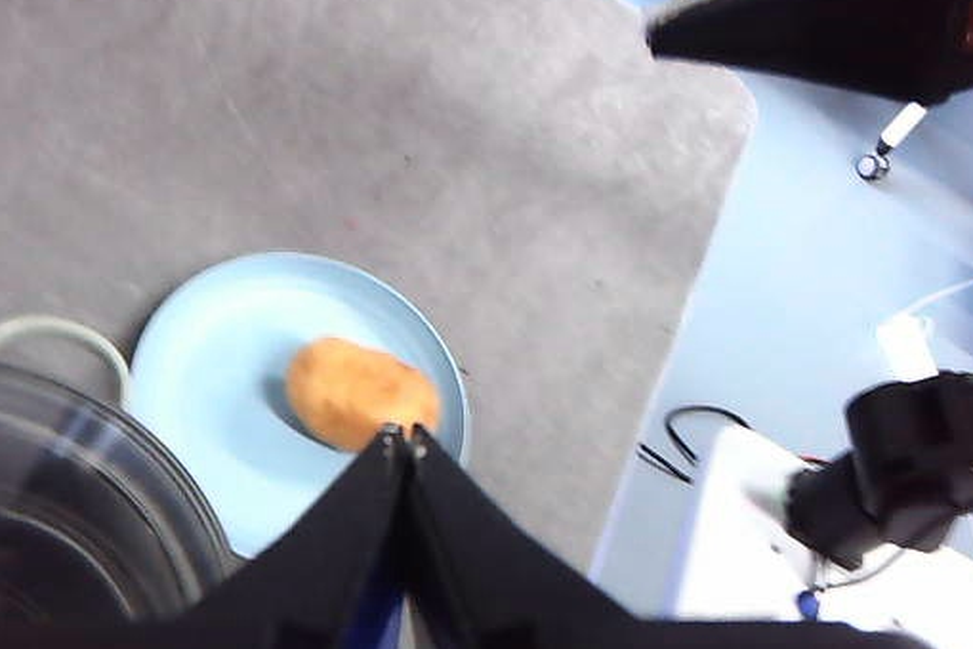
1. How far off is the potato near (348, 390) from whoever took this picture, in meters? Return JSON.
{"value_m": 0.462}
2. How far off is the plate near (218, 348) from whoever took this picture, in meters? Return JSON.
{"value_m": 0.508}
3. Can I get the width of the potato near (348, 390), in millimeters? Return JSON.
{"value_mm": 56}
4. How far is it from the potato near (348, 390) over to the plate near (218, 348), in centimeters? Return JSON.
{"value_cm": 9.4}
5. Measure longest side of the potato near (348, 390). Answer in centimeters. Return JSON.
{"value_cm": 8.8}
